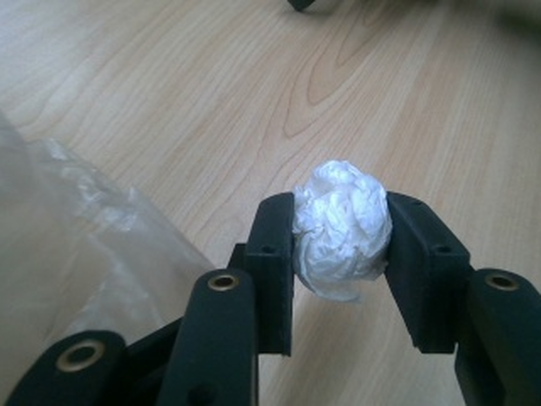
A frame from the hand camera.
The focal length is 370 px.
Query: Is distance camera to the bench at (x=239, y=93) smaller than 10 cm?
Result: no
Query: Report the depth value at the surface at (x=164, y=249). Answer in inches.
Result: Looking through the camera, the surface at (x=164, y=249) is about 6.2 in away.
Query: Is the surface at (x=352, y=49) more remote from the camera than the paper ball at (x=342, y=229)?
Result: yes
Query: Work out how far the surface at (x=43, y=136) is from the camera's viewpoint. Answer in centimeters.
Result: The camera sees the surface at (x=43, y=136) at a depth of 19.0 cm.
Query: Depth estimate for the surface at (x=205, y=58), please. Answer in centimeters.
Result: Measured from the camera, the surface at (x=205, y=58) is 22.4 cm away.
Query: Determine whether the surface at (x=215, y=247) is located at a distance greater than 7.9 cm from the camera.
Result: yes
